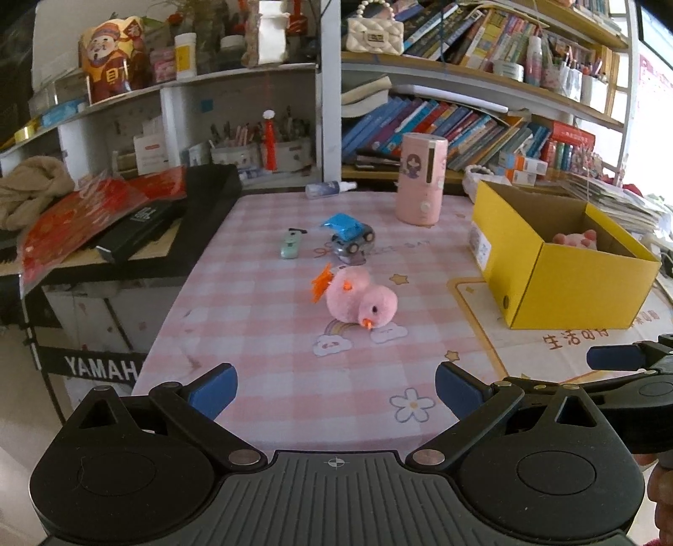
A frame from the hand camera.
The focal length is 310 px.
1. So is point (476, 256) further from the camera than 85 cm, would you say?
no
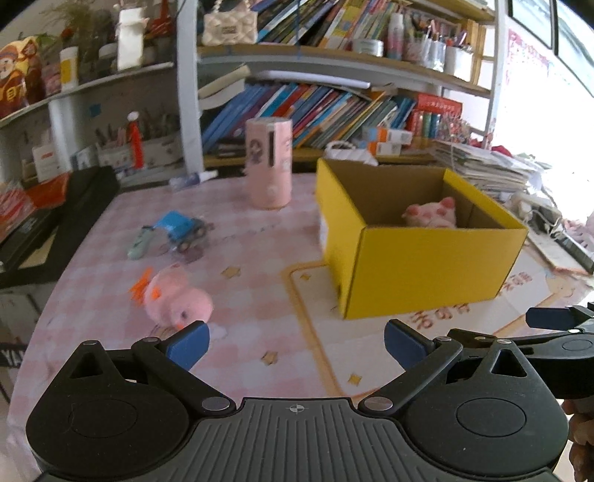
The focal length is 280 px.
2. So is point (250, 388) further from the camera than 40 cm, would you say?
no
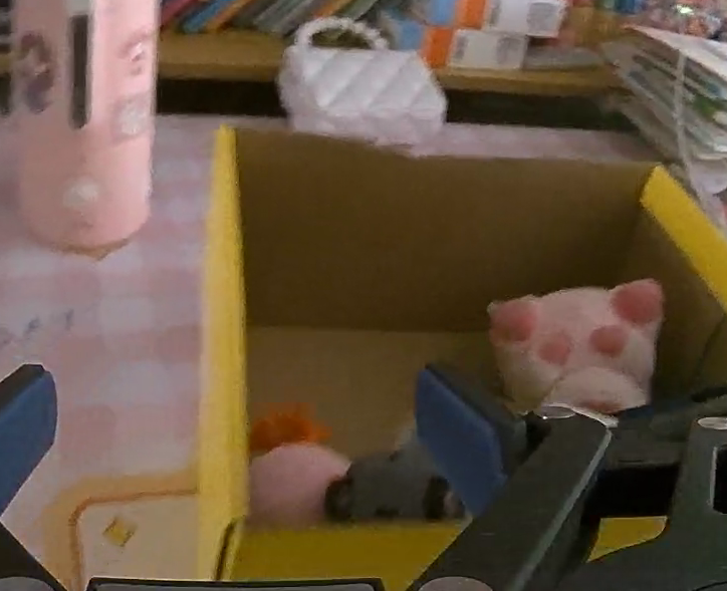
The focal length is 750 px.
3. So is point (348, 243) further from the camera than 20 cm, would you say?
yes
